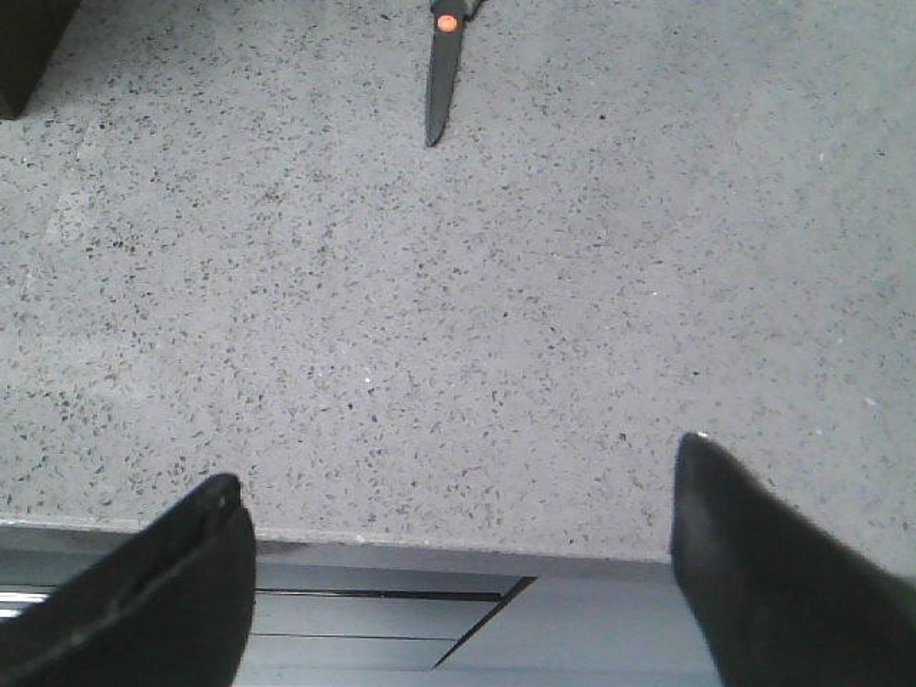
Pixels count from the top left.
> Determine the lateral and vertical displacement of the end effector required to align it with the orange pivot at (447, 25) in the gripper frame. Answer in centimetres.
left 0.9, then up 8.9
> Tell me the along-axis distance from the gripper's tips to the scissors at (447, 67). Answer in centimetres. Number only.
28.4
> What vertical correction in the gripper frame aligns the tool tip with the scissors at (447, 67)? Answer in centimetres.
up 6.8
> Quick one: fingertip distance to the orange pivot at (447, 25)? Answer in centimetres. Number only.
31.6
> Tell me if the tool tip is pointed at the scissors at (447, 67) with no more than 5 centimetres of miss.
no
